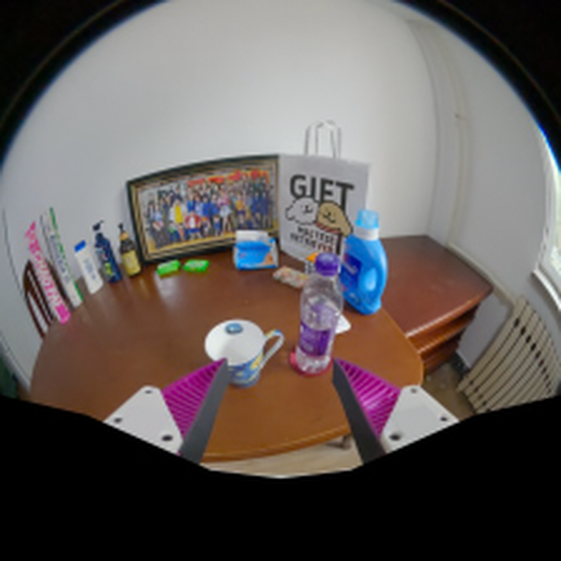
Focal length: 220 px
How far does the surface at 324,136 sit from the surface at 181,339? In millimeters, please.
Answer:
About 870 mm apart.
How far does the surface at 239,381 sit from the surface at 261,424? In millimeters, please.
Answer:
About 86 mm apart.
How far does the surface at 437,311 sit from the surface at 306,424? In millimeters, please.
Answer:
About 588 mm apart.
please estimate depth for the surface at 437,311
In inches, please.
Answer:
Maybe 23.7 in.
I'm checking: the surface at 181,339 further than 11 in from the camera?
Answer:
Yes
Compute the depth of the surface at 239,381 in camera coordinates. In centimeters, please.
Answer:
34.4 cm.
